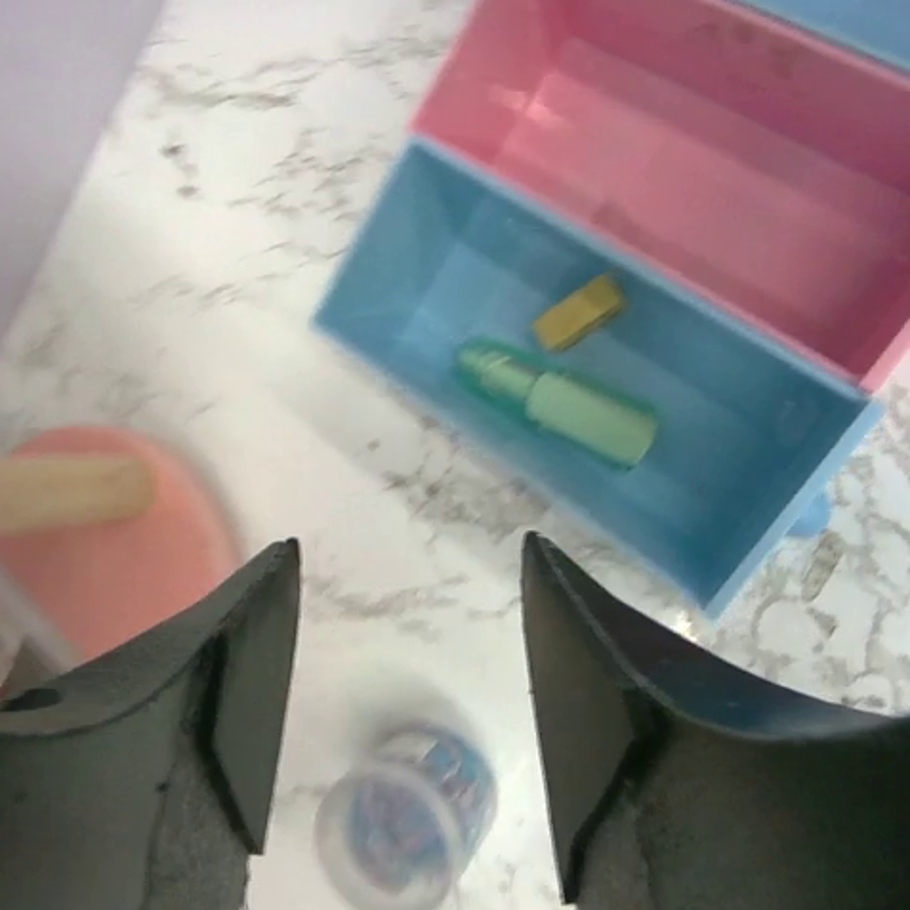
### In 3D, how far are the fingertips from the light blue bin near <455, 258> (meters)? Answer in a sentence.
The distance separating the light blue bin near <455, 258> from the fingertips is 0.201 meters.

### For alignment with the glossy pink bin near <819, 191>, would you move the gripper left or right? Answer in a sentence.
In the photo, the glossy pink bin near <819, 191> is found to the right of the gripper.

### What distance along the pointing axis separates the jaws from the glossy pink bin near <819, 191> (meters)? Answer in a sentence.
Only counting the approach direction, the glossy pink bin near <819, 191> is forward of the fingertip plane by 0.162 meters.

